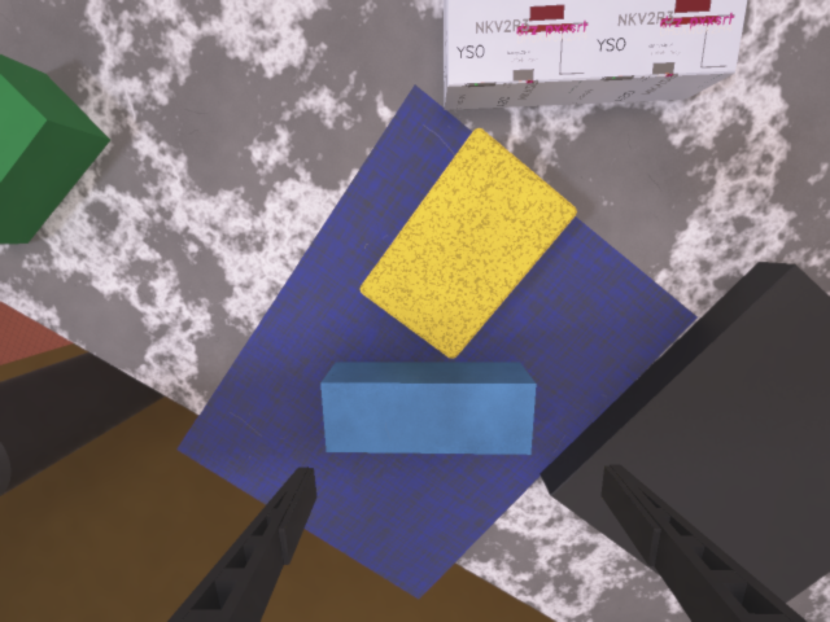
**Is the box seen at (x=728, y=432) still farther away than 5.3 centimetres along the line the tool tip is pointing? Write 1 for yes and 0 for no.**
1

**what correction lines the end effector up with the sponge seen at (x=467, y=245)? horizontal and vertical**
Along its own axes, the gripper should go toward the sponge seen at (x=467, y=245) by 1.3 centimetres to the right and 8.3 centimetres up.

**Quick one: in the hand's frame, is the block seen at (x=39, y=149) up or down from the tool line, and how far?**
To bring the jaws onto the block seen at (x=39, y=149) vertically in the wrist view, the gripper should travel 13.8 centimetres up.

